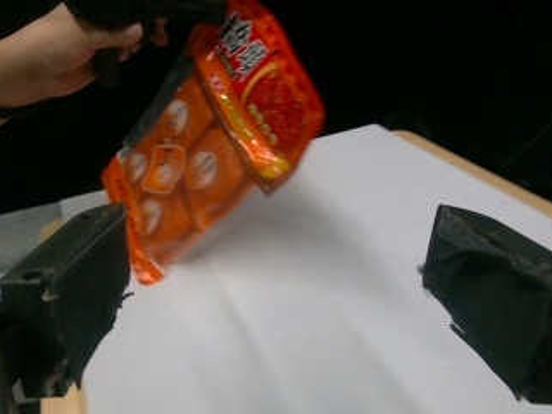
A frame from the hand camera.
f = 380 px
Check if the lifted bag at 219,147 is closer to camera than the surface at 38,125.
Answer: yes
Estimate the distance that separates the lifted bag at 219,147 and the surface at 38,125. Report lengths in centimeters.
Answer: 101.9 centimeters
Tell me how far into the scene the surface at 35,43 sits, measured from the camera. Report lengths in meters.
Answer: 0.300 meters
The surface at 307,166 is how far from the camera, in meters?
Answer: 0.533 meters
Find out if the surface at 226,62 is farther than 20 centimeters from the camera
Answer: yes
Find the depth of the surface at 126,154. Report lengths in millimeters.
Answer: 410 millimeters
